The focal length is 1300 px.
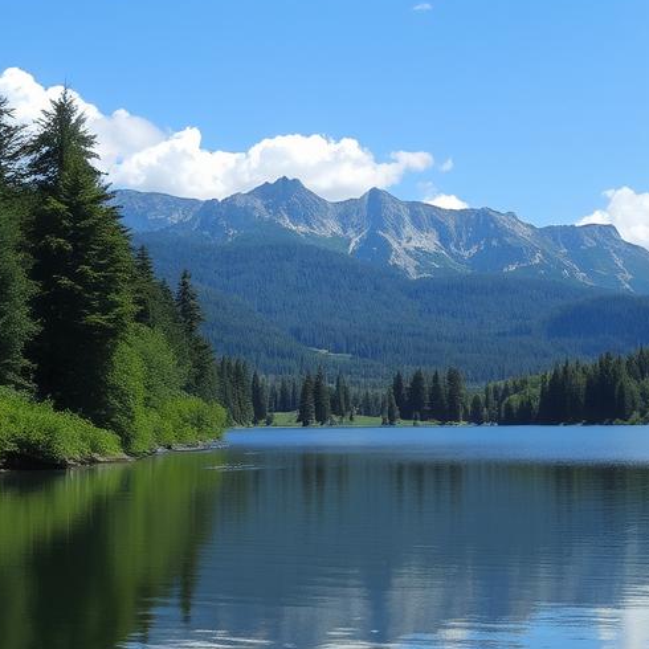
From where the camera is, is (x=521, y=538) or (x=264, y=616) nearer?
(x=264, y=616)

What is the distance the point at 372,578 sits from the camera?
27.3 m

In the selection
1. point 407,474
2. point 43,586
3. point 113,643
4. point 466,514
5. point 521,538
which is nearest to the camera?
point 113,643

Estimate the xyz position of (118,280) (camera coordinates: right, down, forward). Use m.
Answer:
(-12.45, -2.72, 79.62)

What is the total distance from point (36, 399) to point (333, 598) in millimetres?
56586

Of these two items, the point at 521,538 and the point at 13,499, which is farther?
the point at 13,499

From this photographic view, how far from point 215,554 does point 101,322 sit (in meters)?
48.2

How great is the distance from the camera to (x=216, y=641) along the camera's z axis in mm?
19391

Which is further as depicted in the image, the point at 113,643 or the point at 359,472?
the point at 359,472

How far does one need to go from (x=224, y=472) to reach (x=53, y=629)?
53.7 m

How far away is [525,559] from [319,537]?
743 centimetres

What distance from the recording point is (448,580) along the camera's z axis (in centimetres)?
2676

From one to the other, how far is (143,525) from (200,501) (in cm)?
1092

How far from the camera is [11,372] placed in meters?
72.1

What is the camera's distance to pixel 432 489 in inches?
2273

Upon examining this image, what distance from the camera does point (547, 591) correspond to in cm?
2511

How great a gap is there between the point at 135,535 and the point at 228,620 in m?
14.3

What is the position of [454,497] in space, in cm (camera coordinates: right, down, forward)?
(523, 688, 5253)

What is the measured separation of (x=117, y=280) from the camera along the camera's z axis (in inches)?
3135

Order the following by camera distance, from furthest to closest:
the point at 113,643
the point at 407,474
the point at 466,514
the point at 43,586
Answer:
1. the point at 407,474
2. the point at 466,514
3. the point at 43,586
4. the point at 113,643

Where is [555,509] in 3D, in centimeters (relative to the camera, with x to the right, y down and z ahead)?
(804, 641, 4557)

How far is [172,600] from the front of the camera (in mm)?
23645

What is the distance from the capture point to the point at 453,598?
79.9 ft
